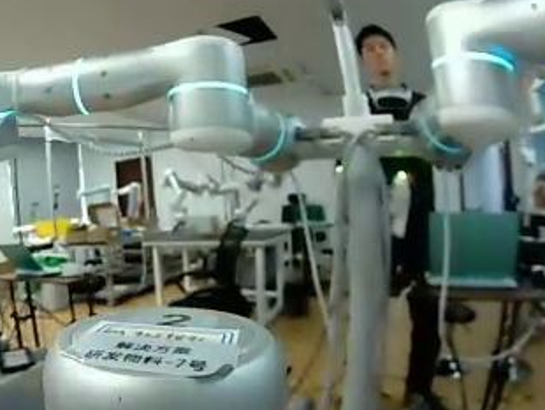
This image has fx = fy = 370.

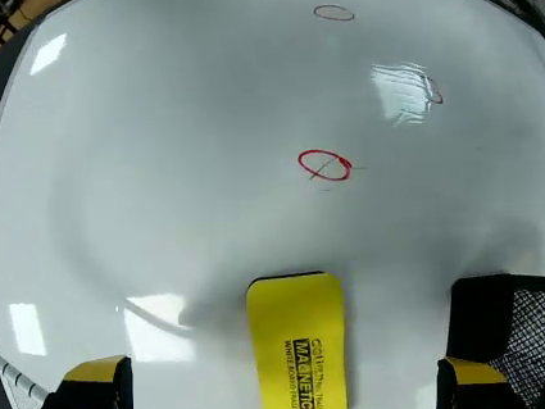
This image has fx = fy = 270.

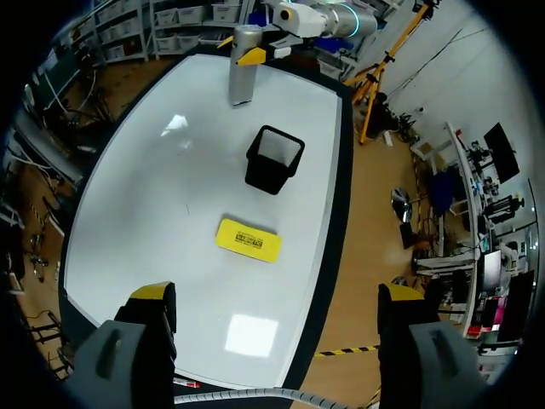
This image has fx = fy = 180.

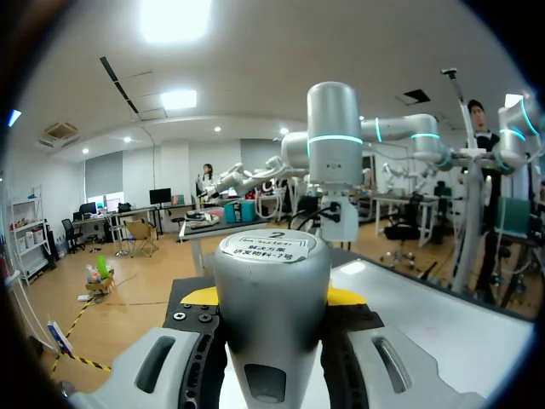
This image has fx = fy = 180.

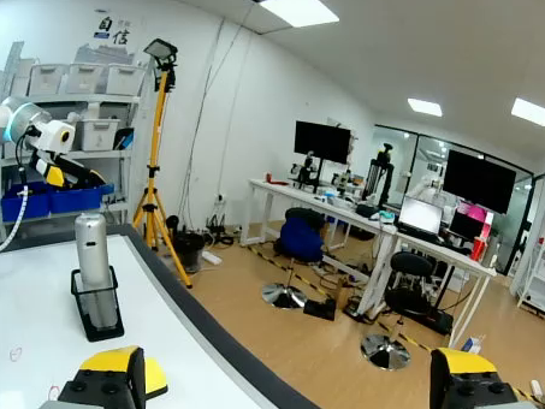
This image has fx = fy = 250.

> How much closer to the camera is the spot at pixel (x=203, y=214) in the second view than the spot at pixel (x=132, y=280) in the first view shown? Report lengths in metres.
4.04
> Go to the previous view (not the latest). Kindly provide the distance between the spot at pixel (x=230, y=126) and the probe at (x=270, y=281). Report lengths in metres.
4.45
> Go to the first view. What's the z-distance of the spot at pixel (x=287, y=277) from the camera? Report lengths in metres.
4.10
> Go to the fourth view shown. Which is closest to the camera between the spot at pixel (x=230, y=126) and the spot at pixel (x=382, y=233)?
spot at pixel (x=382, y=233)
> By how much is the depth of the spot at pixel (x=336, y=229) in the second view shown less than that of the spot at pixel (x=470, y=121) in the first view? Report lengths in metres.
0.25
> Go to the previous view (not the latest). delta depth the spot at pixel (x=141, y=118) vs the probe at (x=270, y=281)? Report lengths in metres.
2.33
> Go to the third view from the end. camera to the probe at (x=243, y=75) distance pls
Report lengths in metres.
0.27
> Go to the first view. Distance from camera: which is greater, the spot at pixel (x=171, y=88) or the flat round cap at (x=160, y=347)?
spot at pixel (x=171, y=88)
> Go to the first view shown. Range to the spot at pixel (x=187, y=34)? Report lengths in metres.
3.10
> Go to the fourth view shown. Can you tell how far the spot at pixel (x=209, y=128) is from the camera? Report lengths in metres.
3.80
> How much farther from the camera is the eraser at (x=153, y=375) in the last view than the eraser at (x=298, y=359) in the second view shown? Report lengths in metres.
0.12
